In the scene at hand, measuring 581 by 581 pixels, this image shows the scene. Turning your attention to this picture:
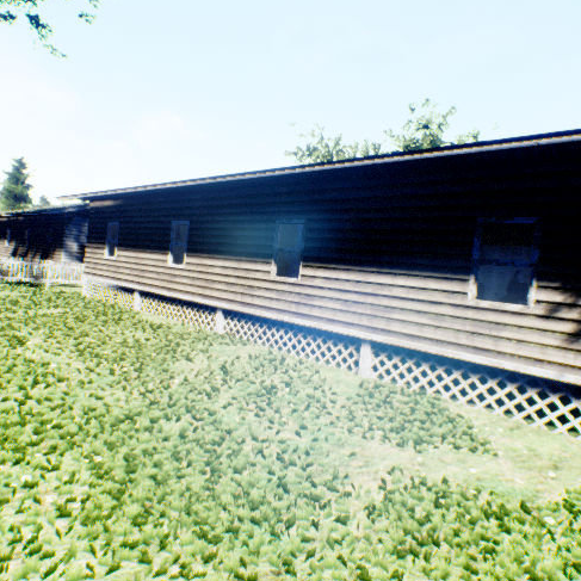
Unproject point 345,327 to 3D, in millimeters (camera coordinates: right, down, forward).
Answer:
(1253, 808, 8667)

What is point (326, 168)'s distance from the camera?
7618 mm

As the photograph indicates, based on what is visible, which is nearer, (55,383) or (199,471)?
(199,471)

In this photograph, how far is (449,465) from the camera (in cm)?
467

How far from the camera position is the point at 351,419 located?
5.82 m

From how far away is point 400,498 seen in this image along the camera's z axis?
375 cm

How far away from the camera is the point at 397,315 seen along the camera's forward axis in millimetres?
7854

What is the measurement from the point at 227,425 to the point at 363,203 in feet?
18.2

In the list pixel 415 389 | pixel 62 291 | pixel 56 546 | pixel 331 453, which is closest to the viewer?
pixel 56 546

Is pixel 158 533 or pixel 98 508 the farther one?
pixel 98 508

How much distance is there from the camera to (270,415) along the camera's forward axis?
5.61m

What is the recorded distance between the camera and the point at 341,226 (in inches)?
346

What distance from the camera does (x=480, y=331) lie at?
6833 mm

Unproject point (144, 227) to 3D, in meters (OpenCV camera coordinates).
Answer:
(-5.56, -2.47, 14.60)

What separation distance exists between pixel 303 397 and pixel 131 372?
126 inches

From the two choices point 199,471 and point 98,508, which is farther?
point 199,471

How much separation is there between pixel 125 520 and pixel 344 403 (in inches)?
159

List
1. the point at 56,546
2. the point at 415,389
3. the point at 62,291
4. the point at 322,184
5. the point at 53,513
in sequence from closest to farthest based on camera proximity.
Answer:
the point at 56,546 → the point at 53,513 → the point at 415,389 → the point at 322,184 → the point at 62,291

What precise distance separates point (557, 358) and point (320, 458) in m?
4.30

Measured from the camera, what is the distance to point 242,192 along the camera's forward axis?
11.1m

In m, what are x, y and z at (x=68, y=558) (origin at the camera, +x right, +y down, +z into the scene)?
(-1.53, 1.84, 2.75)

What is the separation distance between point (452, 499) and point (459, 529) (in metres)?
0.53

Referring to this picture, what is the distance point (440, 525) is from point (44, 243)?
3048 centimetres
